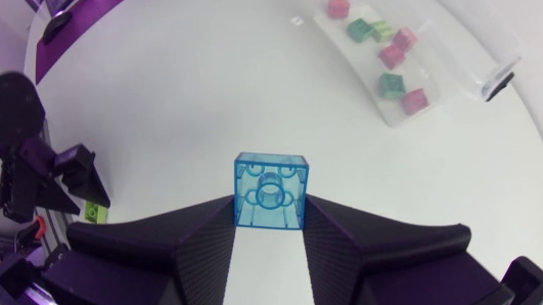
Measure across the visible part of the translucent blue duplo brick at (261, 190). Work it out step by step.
True size ≈ 3.1 cm
Opposite edges: (235, 189), (306, 193)
Size in the image = √((306 − 235)² + (193 − 189)²) = 71 px
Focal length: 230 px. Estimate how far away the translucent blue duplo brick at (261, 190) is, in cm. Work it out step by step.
Depth = focal length × true size ÷ size in the image = 230 × 3.1 ÷ 71 = 10.0 cm
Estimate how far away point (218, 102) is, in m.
0.308
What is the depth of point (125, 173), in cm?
28.0
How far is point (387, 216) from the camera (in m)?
0.257
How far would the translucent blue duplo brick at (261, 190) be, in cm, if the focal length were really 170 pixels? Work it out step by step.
Depth = focal length × true size ÷ size in the image = 170 × 3.1 ÷ 71 = 7.4 cm
